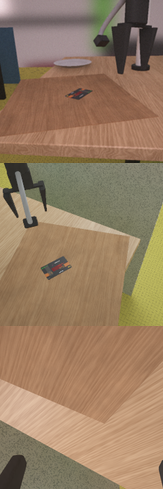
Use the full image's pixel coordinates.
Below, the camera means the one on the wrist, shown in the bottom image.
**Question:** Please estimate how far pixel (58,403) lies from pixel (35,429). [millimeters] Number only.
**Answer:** 69

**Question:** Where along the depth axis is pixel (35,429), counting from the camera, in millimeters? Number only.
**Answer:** 256

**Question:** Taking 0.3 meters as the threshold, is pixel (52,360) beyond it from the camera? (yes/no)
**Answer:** no

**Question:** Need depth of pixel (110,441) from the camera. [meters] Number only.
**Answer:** 0.255

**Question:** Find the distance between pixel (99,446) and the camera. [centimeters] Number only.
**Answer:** 26.8

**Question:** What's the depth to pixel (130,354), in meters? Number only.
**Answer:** 0.159

